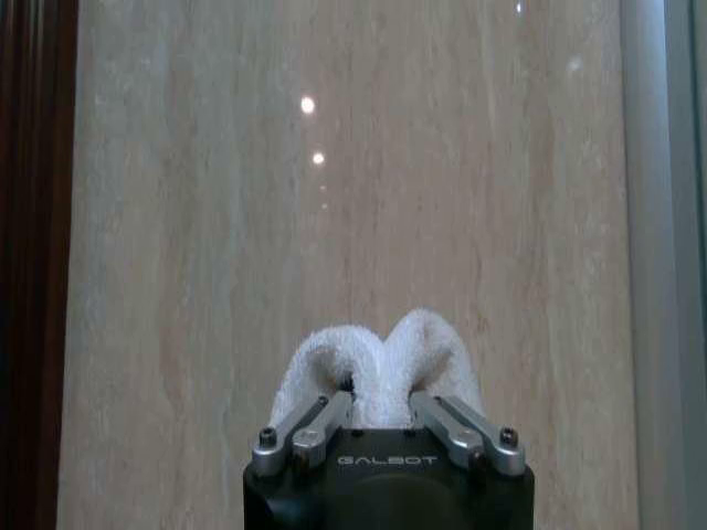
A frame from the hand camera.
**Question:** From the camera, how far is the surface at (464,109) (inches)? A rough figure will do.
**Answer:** 11

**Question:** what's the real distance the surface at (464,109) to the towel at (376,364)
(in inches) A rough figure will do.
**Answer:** 7

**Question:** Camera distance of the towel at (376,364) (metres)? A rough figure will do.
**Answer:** 0.19

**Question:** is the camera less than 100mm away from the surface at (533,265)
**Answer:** Nope

